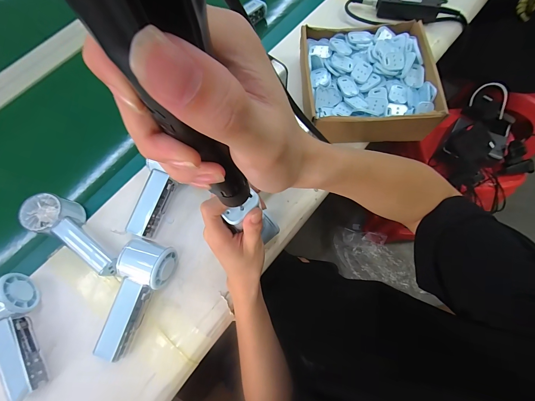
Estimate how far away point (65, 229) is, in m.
0.355
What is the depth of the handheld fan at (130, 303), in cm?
34.4
